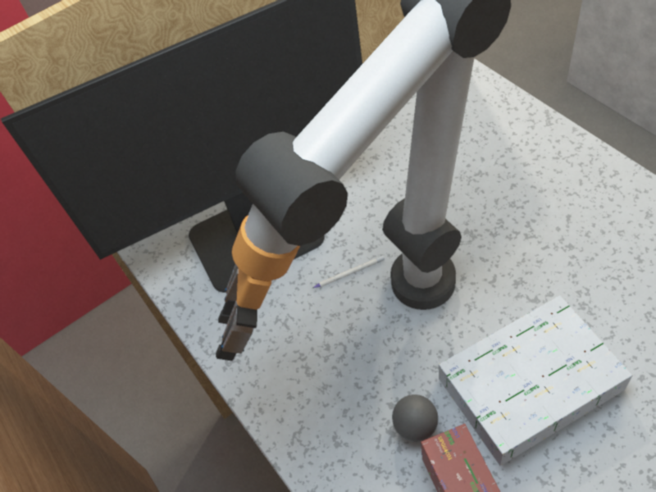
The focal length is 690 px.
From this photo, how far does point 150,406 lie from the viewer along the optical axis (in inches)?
79.66

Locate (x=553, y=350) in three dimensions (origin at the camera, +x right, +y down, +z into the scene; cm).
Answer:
(33.1, 15.3, 100.8)

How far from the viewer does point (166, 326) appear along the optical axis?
1536mm

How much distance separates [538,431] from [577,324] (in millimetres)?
182

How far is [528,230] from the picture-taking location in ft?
3.928

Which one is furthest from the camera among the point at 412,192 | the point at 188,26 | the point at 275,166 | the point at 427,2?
the point at 188,26

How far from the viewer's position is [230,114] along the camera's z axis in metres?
1.030

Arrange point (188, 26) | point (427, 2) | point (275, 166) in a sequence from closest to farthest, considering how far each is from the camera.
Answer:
point (275, 166)
point (427, 2)
point (188, 26)

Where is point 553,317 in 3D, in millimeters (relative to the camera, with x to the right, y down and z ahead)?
(341, 108, 1038)

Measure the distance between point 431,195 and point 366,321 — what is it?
0.935 ft

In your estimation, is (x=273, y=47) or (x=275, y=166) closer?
(x=275, y=166)

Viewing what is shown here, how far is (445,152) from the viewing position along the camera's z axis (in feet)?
2.904

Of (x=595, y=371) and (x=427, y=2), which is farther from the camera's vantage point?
(x=595, y=371)

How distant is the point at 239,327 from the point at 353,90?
0.305 meters

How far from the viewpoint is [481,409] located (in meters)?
0.971

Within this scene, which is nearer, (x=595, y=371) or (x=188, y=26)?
(x=595, y=371)

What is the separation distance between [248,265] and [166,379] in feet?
4.649

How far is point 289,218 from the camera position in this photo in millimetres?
673

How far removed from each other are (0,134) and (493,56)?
6.001ft

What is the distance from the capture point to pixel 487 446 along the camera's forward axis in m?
0.985

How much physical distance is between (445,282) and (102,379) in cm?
136.0

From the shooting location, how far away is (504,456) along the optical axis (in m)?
0.945

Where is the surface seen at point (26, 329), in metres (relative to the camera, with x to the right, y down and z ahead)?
(-0.928, 0.256, 2.119)
